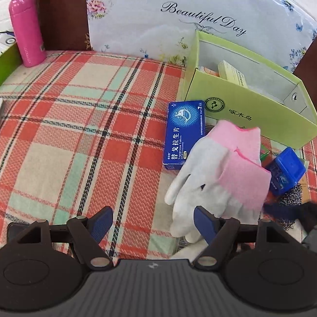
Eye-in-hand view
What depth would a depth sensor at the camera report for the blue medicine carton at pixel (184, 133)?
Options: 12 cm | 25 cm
25 cm
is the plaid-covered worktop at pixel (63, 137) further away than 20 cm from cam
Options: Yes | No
Yes
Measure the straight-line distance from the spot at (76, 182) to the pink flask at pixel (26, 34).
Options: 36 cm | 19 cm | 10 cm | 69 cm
36 cm
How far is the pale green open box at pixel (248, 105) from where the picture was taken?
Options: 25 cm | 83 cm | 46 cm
25 cm
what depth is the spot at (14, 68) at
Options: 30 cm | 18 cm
30 cm
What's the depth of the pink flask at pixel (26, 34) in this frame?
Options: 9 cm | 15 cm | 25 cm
25 cm
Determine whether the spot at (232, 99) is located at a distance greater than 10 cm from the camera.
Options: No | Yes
Yes
